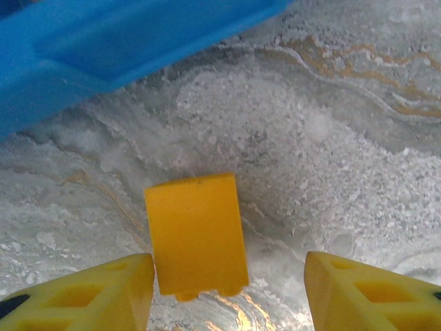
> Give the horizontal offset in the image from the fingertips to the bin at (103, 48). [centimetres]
3.6 centimetres to the left
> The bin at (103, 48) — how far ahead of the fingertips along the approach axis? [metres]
0.015 metres
